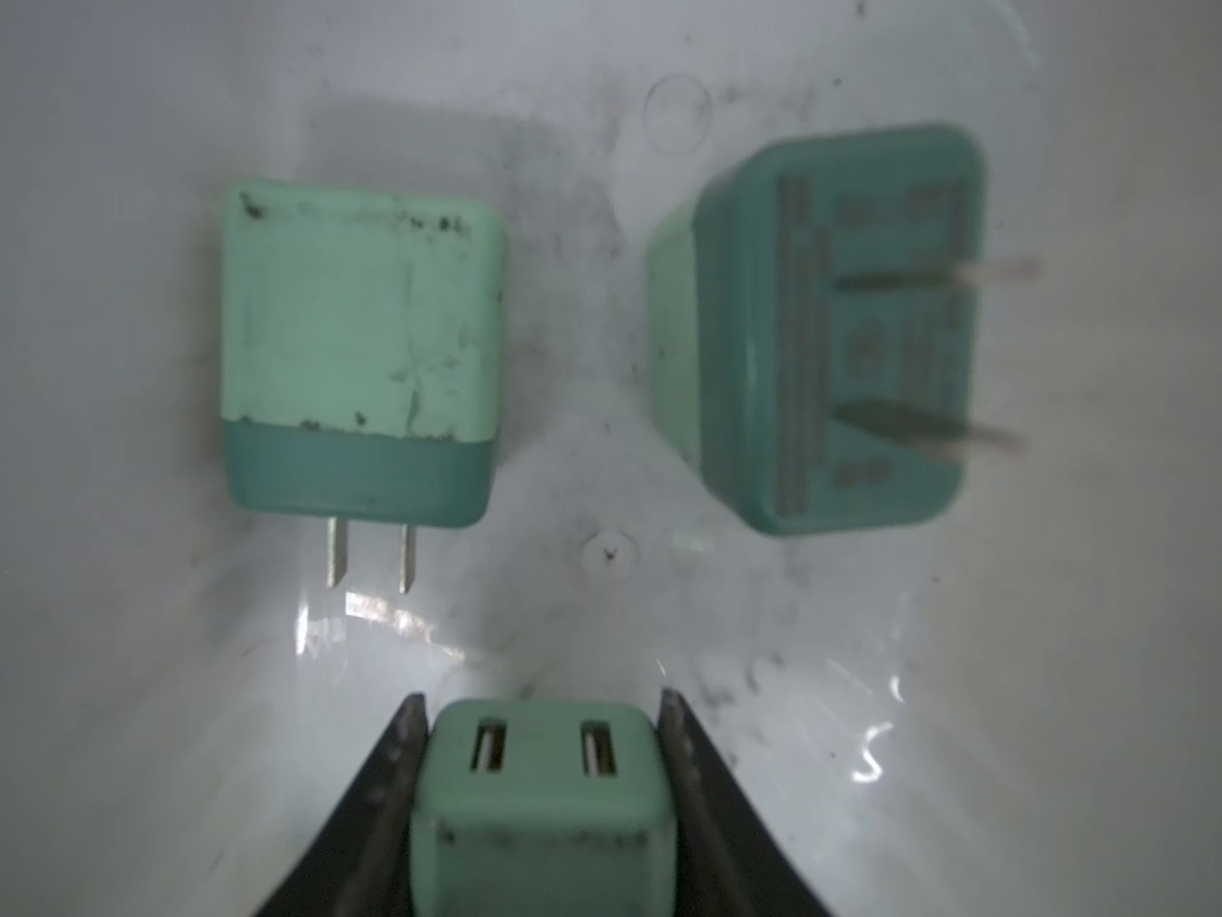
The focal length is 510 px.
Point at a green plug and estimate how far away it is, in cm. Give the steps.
Position in the image: (363, 278)
Opposite edges: (222, 381), (498, 392)
Span in pixels = √((498 − 222)² + (392 − 381)²) = 276 px
Actual span ≈ 4.1 cm
Depth = focal length × actual span / span in pixels = 510 × 4.1 / 276 = 7.6 cm
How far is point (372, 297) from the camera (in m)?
0.07
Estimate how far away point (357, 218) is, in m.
0.07
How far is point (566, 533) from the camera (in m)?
0.11
